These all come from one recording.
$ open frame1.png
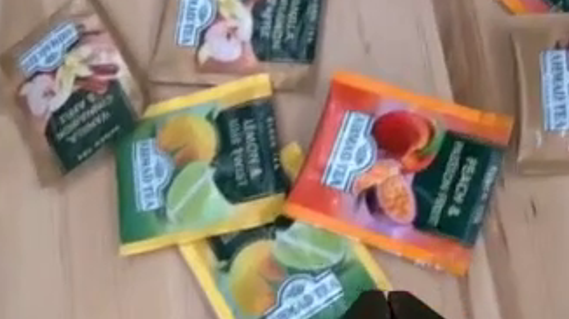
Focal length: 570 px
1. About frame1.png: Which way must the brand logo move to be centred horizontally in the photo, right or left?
Left.
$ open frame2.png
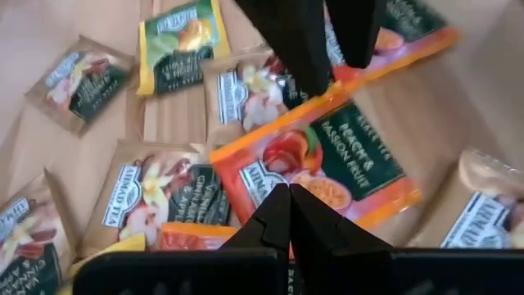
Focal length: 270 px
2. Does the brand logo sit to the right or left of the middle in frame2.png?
Left.
